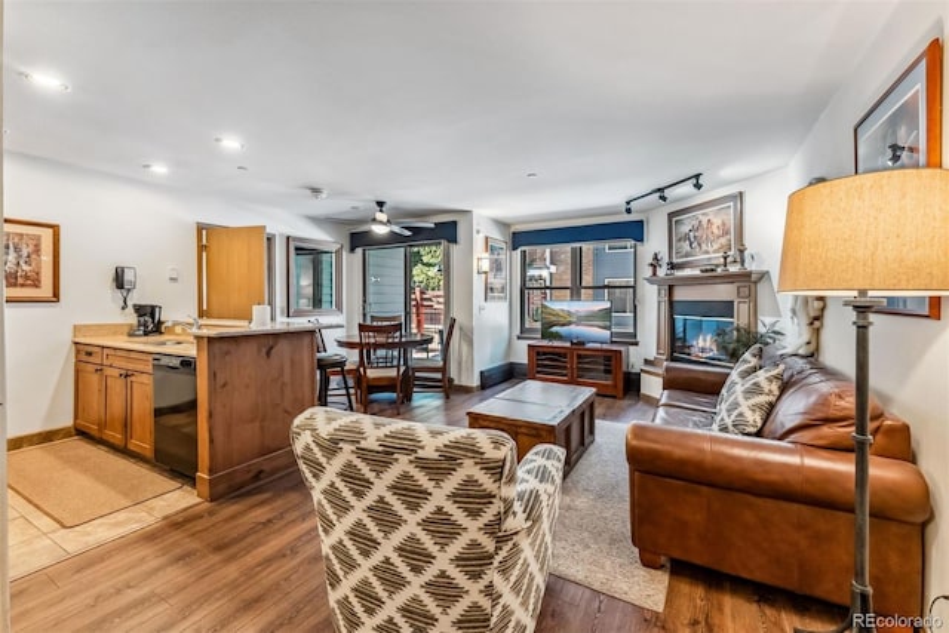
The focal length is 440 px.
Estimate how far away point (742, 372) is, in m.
2.66
